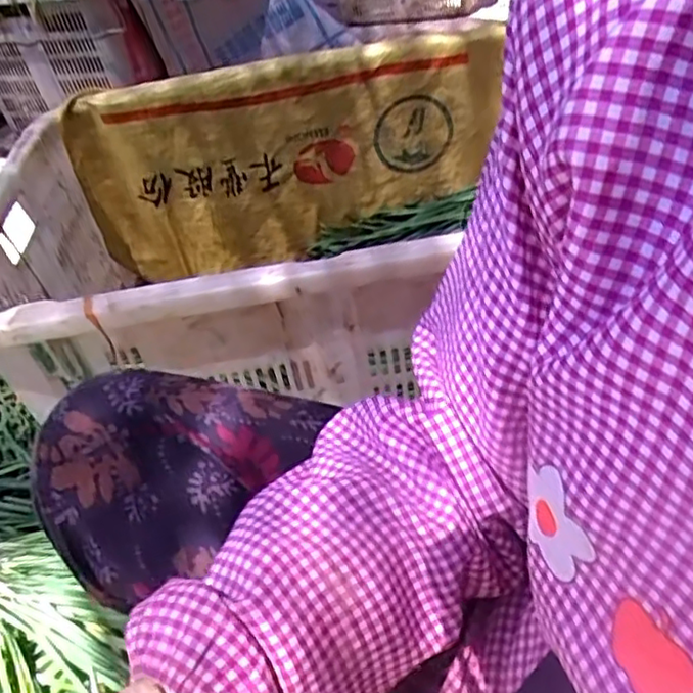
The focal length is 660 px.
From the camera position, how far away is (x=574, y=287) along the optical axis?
20.1cm

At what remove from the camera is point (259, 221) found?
3.209 feet

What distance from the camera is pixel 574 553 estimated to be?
23.7 centimetres

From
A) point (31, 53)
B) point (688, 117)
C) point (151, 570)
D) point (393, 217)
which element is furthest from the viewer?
point (31, 53)

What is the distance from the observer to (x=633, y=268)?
0.188 meters

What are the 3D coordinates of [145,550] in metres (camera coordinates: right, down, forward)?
(-0.108, 0.110, 0.357)

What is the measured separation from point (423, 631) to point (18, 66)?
136.5cm

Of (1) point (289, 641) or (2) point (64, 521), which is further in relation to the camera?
(2) point (64, 521)

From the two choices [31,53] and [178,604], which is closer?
[178,604]

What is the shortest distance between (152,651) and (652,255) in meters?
0.231

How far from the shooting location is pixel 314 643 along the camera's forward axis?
28.0 cm

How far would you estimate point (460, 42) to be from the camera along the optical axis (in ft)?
2.822

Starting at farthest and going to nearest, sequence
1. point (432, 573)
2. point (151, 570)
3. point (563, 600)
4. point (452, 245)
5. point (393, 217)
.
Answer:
1. point (393, 217)
2. point (452, 245)
3. point (151, 570)
4. point (432, 573)
5. point (563, 600)

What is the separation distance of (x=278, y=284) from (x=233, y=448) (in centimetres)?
17.3

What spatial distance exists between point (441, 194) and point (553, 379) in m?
0.830

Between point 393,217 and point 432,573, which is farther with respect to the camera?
point 393,217

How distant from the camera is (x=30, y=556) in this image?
0.669 meters

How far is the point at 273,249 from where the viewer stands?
3.358ft

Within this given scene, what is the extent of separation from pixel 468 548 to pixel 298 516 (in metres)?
0.082

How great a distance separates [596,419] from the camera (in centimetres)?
20.0

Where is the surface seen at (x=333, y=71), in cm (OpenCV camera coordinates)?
(-1.7, -36.2, 87.3)

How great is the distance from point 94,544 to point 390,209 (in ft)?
2.422

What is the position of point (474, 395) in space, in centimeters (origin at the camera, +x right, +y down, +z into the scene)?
(5.9, 2.2, 30.8)
